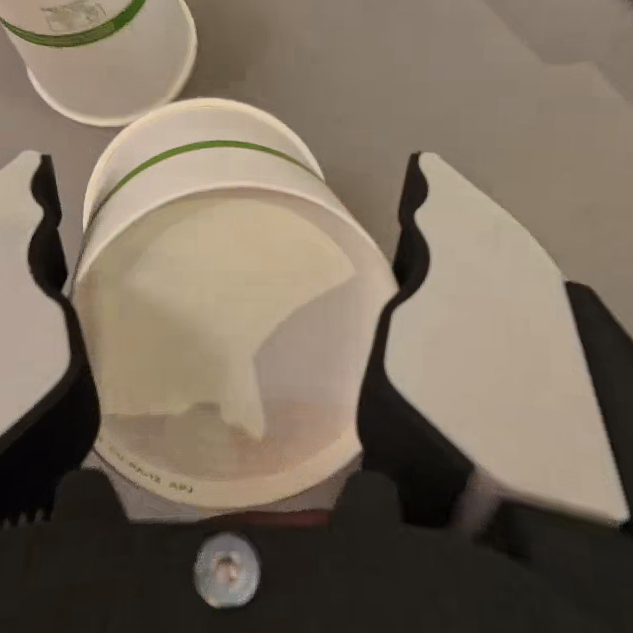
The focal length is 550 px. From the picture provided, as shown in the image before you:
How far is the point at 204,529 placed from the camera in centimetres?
5.7

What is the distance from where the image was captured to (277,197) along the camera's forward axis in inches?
3.60

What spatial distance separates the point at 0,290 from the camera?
79 mm

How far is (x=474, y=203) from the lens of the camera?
0.108m

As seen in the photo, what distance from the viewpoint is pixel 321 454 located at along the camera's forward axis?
0.113 metres

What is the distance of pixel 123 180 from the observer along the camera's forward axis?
11.0 cm

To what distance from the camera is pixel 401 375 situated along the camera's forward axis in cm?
7.8

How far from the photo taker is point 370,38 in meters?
0.267

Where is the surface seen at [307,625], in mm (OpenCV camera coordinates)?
(-2, 25, 53)

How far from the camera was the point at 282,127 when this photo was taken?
0.522ft
